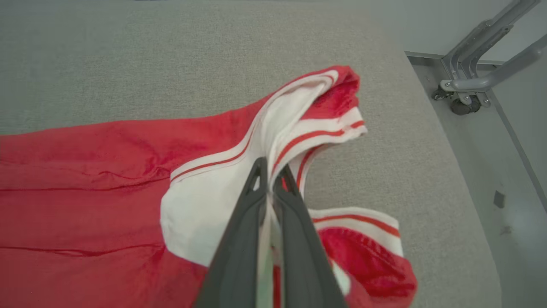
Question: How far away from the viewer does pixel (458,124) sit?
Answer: Roughly 71.2cm

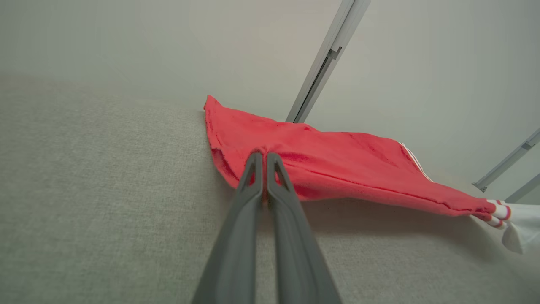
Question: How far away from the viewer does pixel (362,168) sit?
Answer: Roughly 25.7cm

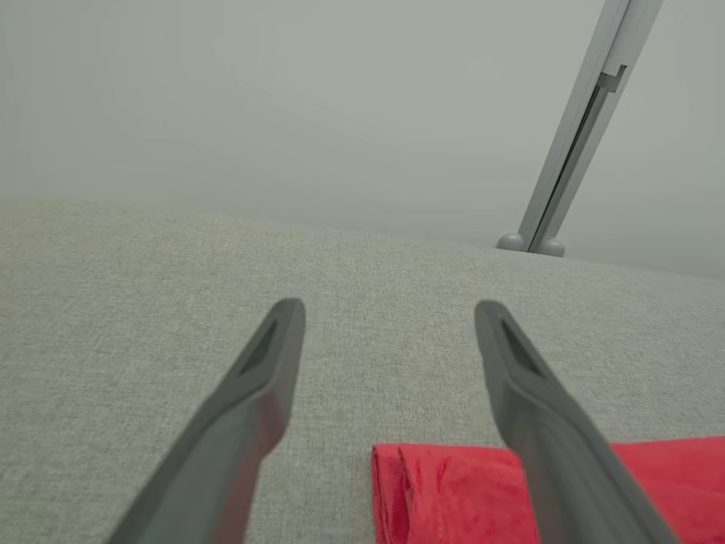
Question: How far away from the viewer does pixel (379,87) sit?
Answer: Roughly 59.9cm

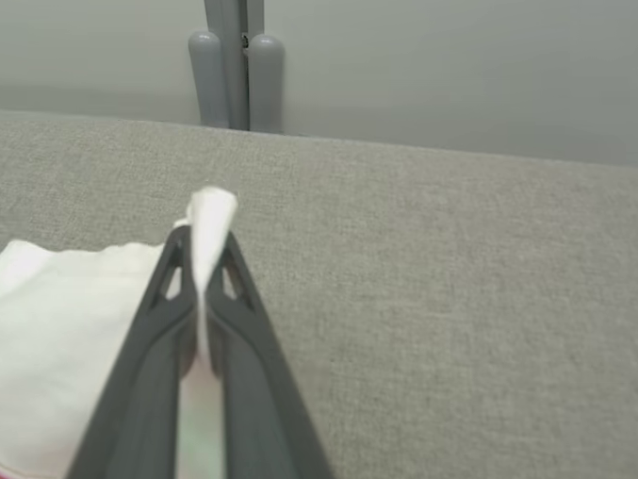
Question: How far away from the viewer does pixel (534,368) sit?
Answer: Roughly 20.8cm

